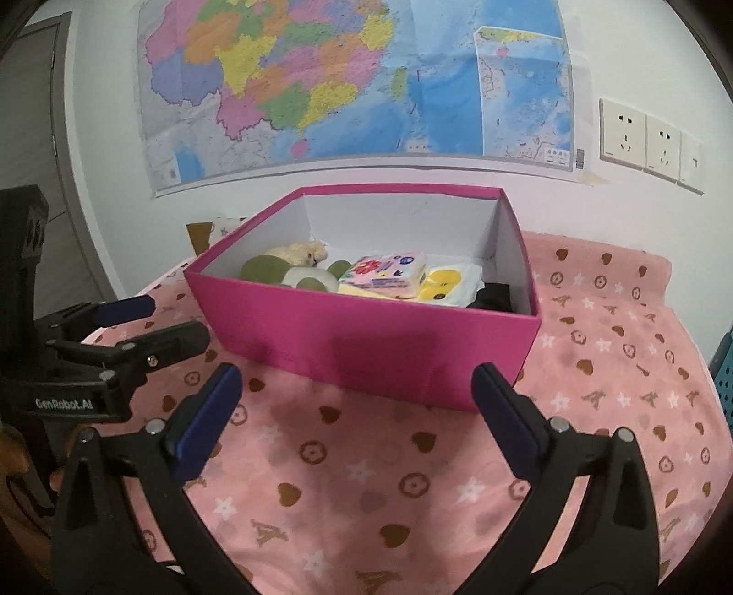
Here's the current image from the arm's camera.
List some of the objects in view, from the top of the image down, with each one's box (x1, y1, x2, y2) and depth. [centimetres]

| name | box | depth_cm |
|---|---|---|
| pink cardboard box | [185, 184, 541, 411] | 17.5 |
| beige plush toy | [265, 241, 328, 266] | 37.2 |
| pink tissue pack | [339, 252, 427, 298] | 23.7 |
| green plush toy | [240, 254, 351, 293] | 28.2 |
| black cloth | [467, 283, 513, 313] | 20.5 |

